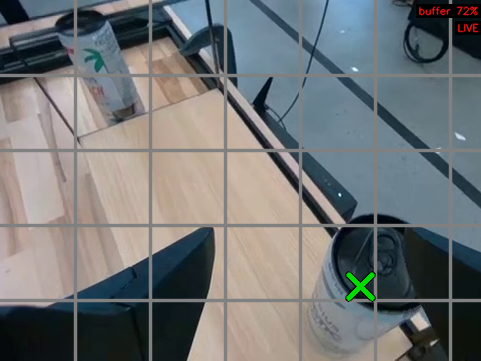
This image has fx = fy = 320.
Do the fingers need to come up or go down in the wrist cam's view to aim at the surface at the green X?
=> down
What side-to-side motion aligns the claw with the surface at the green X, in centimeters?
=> right 2.8 cm
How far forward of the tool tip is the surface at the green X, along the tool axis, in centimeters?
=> 3.5 cm
